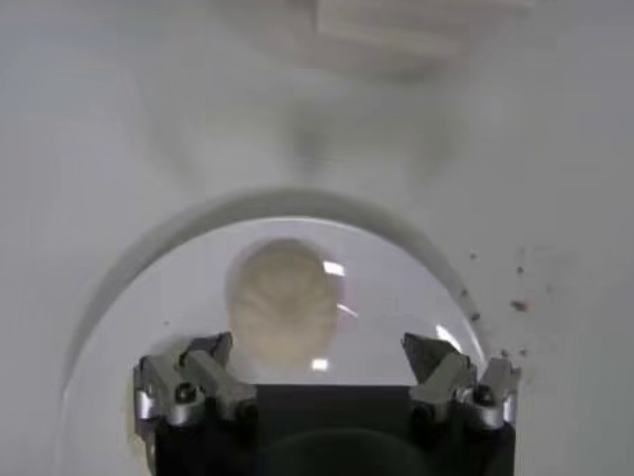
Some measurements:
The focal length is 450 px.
Prompt: Determine whether point 282,317 is located at a distance greater than 50 cm from the camera.
Response: No

Prompt: Estimate the camera's range to point 333,14. Measure in cm.
Response: Approximately 26.5 cm

Prompt: Work out how far the single bun near 285,304 is from the camera's viewpoint. Measure in cm.
Response: Approximately 33.8 cm

Prompt: Compute the depth of point 244,131 in camera coordinates. Measure in cm.
Response: Approximately 34.7 cm

Prompt: Now find how far the plate near 116,379 is from the single bun near 285,304. Measure in cm.
Response: Approximately 12.9 cm

Prompt: What is the true 3D distance from point 597,264 to point 244,131, in cm?
Response: Approximately 32.3 cm

Prompt: Camera distance of the plate near 116,379, in cm?
Response: Approximately 30.6 cm

